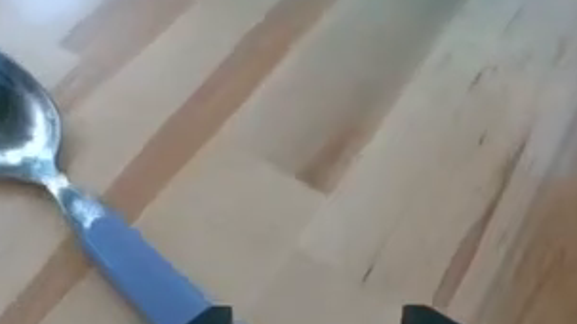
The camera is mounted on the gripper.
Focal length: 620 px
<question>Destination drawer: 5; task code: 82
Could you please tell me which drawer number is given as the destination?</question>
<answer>Drawer 5.</answer>
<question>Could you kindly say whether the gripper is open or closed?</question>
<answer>It is open.</answer>
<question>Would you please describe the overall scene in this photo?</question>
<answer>A spoon with a shiny metal bowl and a bluish-purple handle lies on the left side of a wooden surface. The surface is made of light and darker brown strips running diagonally. Two dark gripper tips are just visible at the bottom edge.</answer>
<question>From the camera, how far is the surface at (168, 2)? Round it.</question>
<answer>approx. 25 centimeters</answer>
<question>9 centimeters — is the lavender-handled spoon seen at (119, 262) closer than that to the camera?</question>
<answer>no</answer>
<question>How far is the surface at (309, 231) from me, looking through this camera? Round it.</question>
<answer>approx. 18 centimeters</answer>
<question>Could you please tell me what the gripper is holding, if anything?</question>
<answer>The gripper does not appear to be holding anything.</answer>
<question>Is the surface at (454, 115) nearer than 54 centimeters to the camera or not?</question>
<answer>yes</answer>
